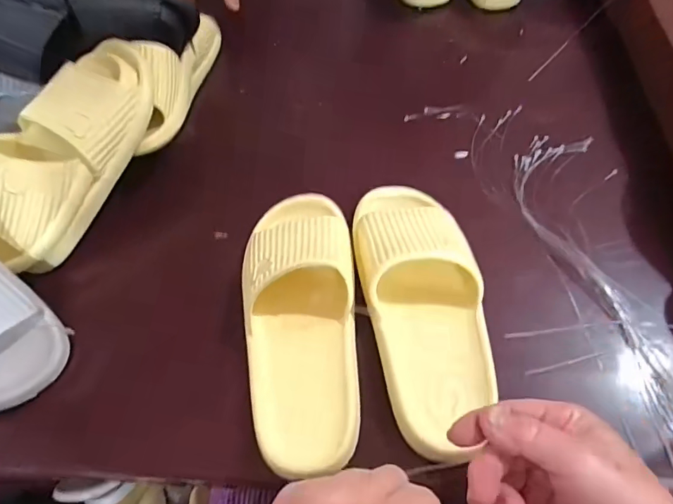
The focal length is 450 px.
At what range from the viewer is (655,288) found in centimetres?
42.0

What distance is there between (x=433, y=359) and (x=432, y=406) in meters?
0.04

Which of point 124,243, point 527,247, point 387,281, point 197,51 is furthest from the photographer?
point 197,51

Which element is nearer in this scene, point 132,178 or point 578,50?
point 132,178

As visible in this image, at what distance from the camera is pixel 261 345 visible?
15.54 inches

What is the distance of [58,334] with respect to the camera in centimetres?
41.7

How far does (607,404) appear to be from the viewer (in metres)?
0.37

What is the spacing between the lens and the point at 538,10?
685mm

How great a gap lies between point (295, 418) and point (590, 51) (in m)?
0.60

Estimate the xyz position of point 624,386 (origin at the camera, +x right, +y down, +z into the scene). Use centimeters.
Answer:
(24.1, 11.3, 37.5)

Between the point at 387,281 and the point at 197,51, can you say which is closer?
the point at 387,281

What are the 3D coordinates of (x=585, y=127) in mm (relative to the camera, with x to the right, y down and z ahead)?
(301, -151, 542)

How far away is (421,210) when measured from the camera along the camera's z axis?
44.3cm

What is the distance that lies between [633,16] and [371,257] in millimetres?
478

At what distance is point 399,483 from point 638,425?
0.25 meters

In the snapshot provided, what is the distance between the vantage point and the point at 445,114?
57.1 centimetres

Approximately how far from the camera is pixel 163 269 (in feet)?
1.82

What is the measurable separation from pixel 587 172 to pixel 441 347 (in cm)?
28.5

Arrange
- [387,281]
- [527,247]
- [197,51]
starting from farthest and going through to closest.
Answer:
[197,51] → [527,247] → [387,281]

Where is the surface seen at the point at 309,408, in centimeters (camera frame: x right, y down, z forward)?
(-2.1, 12.6, 36.4)

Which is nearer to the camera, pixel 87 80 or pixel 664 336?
pixel 664 336

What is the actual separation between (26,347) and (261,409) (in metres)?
0.22

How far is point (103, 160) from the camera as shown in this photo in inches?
17.76
